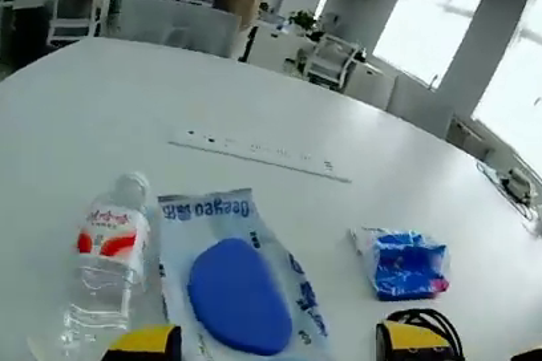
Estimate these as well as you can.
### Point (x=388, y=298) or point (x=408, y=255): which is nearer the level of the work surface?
point (x=388, y=298)

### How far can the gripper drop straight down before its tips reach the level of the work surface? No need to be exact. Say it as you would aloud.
nine centimetres

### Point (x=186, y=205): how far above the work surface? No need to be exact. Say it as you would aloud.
two centimetres

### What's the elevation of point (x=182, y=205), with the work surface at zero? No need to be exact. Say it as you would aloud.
two centimetres

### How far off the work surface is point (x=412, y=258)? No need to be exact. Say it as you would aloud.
two centimetres

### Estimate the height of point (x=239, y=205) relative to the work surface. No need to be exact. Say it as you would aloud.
two centimetres

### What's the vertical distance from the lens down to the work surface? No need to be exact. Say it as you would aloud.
twenty centimetres

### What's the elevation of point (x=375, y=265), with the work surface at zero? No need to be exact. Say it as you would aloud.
two centimetres

